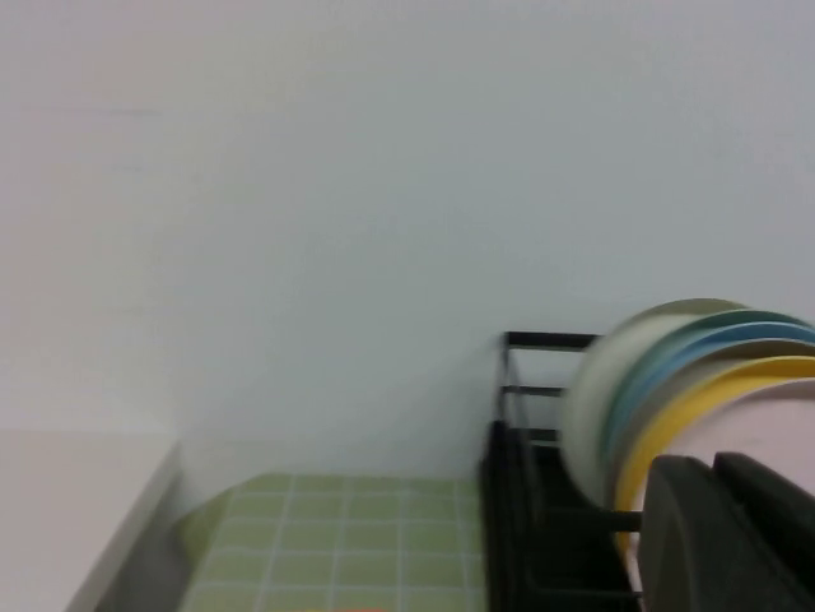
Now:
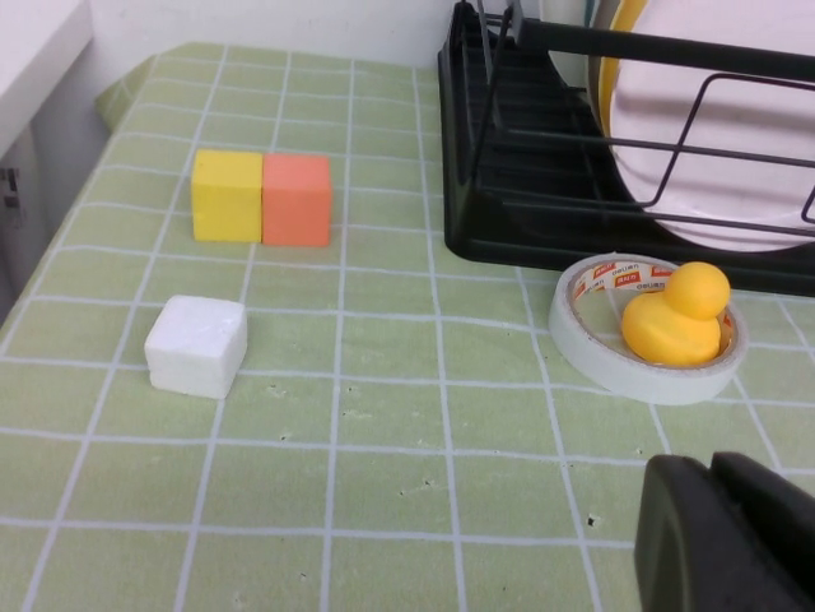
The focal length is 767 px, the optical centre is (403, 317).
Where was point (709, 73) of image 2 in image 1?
hidden
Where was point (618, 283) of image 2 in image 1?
out of view
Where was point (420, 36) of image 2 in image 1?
[458, 453]
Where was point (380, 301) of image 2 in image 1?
out of view
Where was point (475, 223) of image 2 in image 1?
out of view
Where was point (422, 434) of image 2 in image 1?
out of view
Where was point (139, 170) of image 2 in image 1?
out of view
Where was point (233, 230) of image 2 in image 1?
out of view
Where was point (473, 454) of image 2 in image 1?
out of view
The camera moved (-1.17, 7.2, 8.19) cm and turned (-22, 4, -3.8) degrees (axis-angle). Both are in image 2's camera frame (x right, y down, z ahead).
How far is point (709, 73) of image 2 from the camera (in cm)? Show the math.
Match in image 1: hidden, so can't triangulate
Estimated depth ≈ 37.7 cm
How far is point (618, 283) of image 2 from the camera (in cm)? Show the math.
Match in image 1: out of view, so can't triangulate
Estimated depth ≈ 38.4 cm
